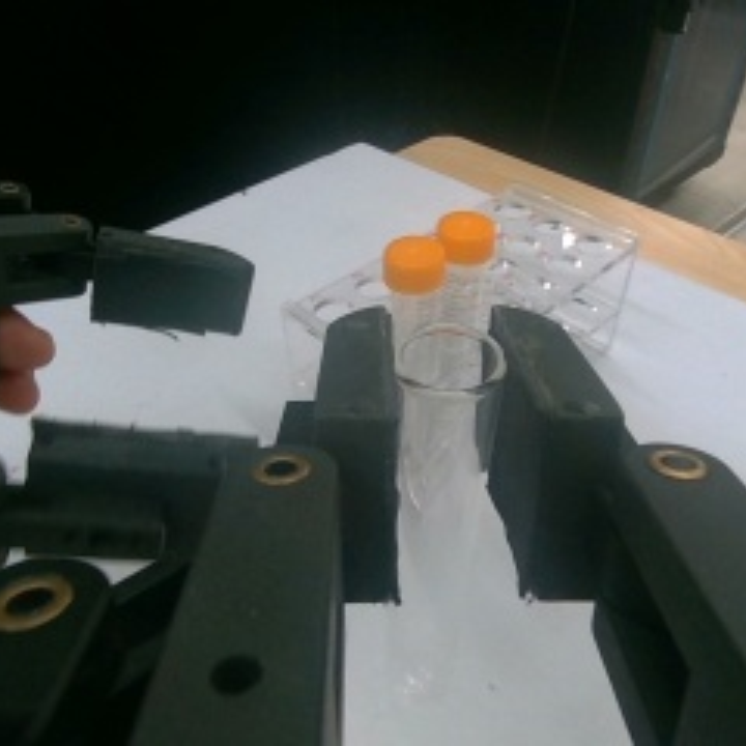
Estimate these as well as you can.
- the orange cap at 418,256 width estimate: 1.9 cm
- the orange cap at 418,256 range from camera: 22.4 cm
